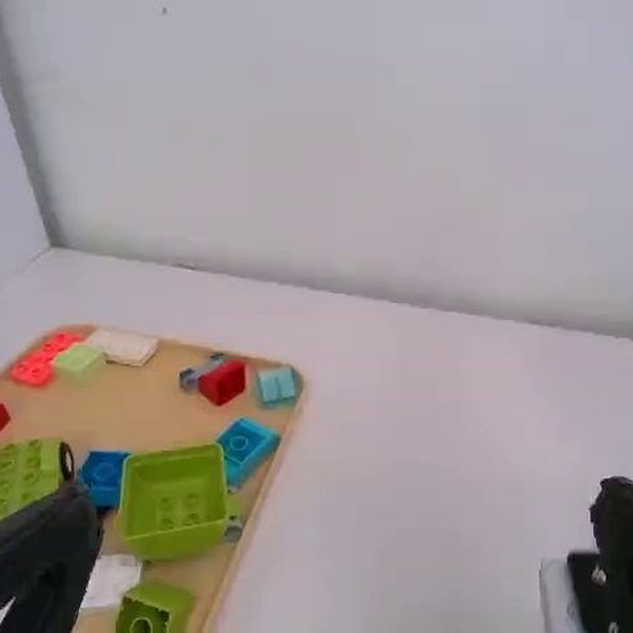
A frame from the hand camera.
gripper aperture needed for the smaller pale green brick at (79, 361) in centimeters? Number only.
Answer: 3.7
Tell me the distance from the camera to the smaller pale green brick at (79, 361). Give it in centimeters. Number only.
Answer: 45.4
